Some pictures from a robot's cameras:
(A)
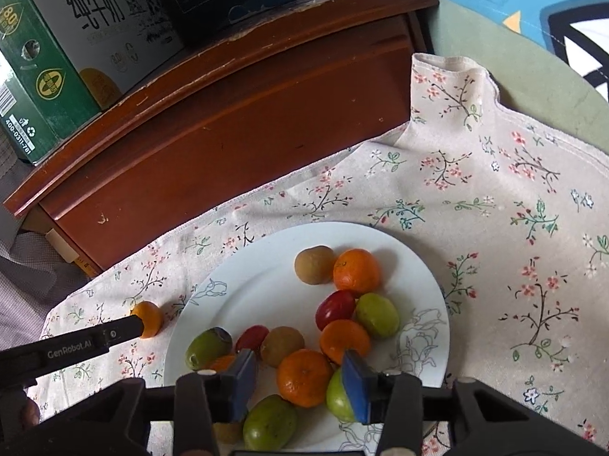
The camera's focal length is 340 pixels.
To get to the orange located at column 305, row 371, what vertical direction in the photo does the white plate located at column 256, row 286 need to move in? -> Down.
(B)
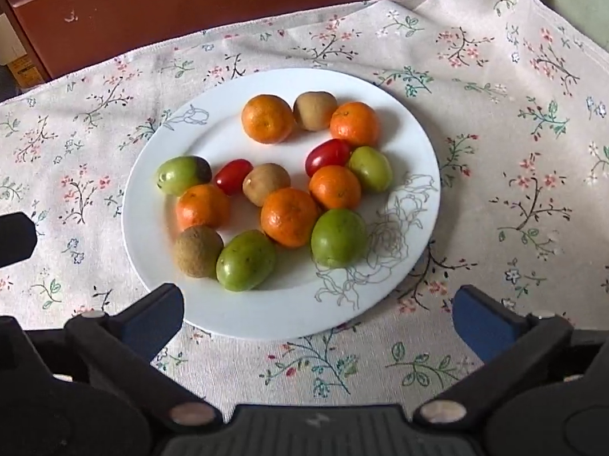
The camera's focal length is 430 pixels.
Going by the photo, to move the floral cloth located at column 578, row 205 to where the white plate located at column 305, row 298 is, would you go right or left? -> Left.
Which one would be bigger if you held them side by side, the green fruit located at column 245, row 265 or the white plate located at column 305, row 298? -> The white plate.
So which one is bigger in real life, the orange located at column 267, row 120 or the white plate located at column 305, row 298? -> The white plate.
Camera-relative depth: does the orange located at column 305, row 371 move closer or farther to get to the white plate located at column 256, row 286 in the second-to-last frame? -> Farther.
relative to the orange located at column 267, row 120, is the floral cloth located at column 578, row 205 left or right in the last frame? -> Right.
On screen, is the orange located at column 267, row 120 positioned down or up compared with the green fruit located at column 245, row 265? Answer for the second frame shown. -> Up.
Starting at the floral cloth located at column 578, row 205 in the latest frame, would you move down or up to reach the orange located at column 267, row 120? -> Up.
